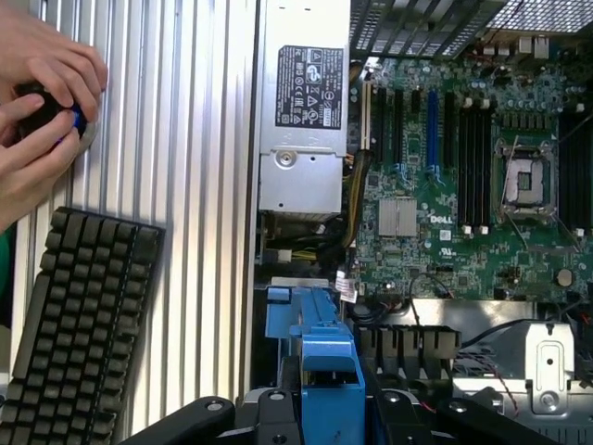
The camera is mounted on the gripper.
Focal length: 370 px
which nearer the point at column 308, row 50 or the point at column 54, row 241: point at column 308, row 50
which nearer the point at column 203, row 185 or the point at column 353, row 70: point at column 353, row 70
estimated 3D distance, the point at column 353, row 70 to the point at column 54, row 241 (centimetres): 37
distance camera to the point at column 570, row 42 (centimetres): 42
the point at column 16, row 312 depth from viewpoint (centimetres): 42
distance from camera to the point at column 112, row 299 (centimetres): 39
